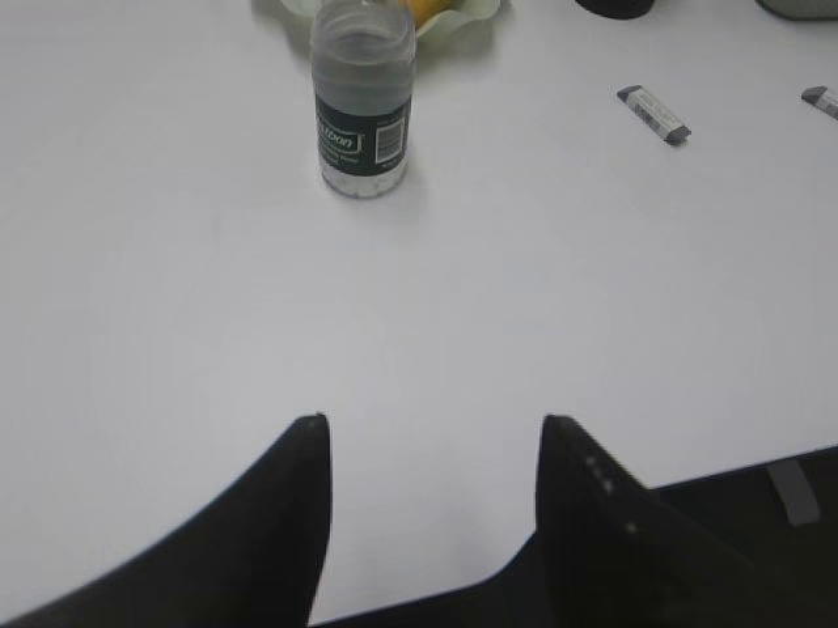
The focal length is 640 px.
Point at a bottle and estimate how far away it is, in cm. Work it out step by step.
Position in the image: (362, 38)
Edge pixels: (316, 98), (410, 98)
Size in pixels = 410 - 316 = 94 px
True size ~ 5.2 cm
Distance from the camera = focal length * true size / size in pixels = 640 * 5.2 / 94 = 35.4 cm
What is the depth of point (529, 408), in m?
0.363
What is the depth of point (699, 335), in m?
0.398
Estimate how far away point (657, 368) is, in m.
0.383
